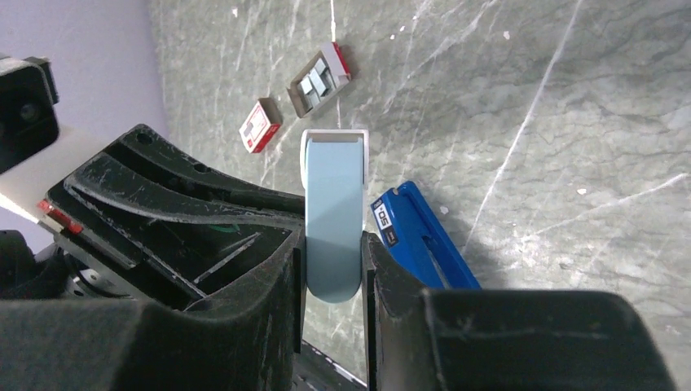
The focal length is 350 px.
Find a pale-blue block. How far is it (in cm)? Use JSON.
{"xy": [332, 204], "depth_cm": 13.4}
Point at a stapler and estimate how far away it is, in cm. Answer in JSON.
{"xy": [424, 244], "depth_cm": 27.4}
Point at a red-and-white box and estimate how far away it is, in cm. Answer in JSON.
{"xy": [259, 127], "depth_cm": 42.5}
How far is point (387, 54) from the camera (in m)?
0.29
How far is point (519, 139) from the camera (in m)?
0.23
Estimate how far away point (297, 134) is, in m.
0.40
